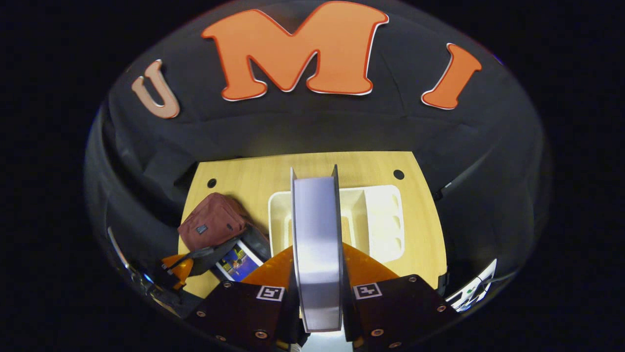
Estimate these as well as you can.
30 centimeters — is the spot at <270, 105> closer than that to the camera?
No.
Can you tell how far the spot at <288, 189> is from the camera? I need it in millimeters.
About 606 millimeters.
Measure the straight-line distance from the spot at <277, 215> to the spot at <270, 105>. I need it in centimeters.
About 36.2 centimeters.
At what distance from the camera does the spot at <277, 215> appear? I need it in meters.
About 0.438 meters.
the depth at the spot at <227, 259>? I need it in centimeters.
About 39.6 centimeters.
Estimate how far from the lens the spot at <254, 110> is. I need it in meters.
About 0.413 meters.
